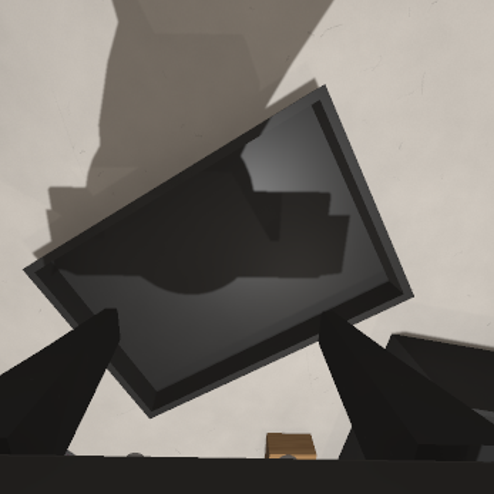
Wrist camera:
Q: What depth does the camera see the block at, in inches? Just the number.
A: 10.3
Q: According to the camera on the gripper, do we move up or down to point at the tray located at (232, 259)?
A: up
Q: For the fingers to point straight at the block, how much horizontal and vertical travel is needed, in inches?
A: 2.1 right, 5.7 down
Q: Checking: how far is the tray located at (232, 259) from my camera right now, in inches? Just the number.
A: 8.5
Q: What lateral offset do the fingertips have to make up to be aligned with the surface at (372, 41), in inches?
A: 3.2 right
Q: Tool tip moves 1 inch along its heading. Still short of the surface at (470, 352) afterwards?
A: yes
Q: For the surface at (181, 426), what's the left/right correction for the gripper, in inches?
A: 1.3 left
